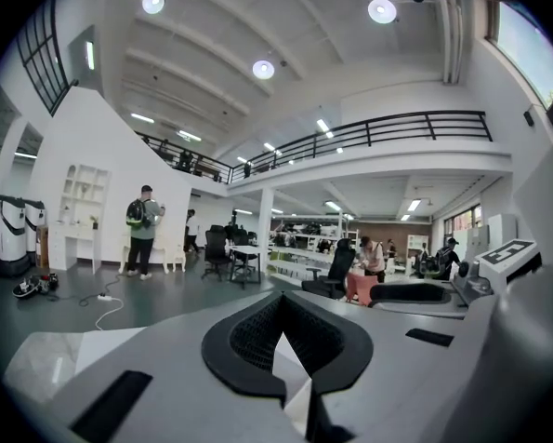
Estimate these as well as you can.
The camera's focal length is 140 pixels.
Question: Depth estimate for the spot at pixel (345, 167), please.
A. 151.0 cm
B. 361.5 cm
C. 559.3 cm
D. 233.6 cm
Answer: D

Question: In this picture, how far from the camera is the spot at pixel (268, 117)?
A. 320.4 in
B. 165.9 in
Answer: B

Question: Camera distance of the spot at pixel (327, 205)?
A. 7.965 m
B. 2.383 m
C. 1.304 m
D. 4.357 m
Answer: D

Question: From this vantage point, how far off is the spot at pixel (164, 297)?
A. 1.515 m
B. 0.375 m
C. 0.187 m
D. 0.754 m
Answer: A

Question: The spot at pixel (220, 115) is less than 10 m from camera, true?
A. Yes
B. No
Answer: A

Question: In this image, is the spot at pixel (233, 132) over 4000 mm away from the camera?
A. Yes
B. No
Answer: A

